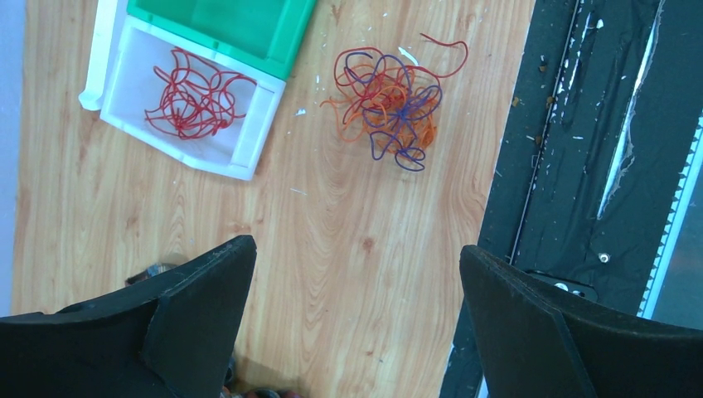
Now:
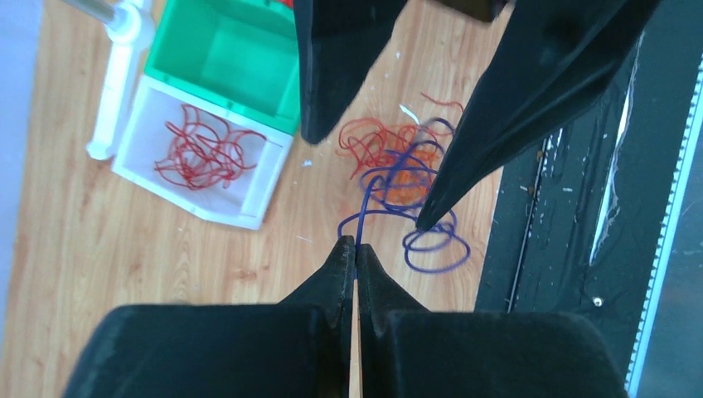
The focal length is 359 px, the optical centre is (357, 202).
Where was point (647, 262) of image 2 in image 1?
[661, 216]
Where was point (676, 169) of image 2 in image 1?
[701, 114]
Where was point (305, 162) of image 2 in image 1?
[299, 111]
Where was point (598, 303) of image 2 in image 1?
[605, 259]
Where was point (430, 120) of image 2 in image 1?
[431, 62]
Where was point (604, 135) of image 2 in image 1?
[623, 77]
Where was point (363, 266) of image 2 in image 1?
on the gripper
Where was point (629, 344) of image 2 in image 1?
[635, 303]
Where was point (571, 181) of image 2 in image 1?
[582, 128]
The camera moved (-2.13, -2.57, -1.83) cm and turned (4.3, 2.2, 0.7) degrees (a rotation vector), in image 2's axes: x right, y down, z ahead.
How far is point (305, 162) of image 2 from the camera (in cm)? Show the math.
Same point in image 1: (299, 111)
Lens distortion: small
Without the rotation = (299, 111) rotated by (-4.3, -2.2, -0.7) degrees = (285, 139)
Disparity in y = 139 - 162 = -23 px
Pixels from centre = 139 - 202 = -63 px
Depth = (focal length × move down - pixels from centre × move ahead) / disparity = (359 × (-2.57) - (-63) × (-1.83)) / (-23) = (-922.63 - 115.29) / (-23) = -1037.92 / (-23) = 45.1 cm
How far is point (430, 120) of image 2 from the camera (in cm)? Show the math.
Same point in image 1: (431, 62)
Lens distortion: small
Without the rotation = (431, 62) rotated by (-4.3, -2.2, -0.7) degrees = (414, 92)
Disparity in y = 92 - 120 = -28 px
Pixels from centre = 92 - 202 = -110 px
Depth = (focal length × move down - pixels from centre × move ahead) / disparity = (359 × (-2.57) - (-110) × (-1.83)) / (-28) = (-922.63 - 201.3) / (-28) = -1123.93 / (-28) = 40.1 cm
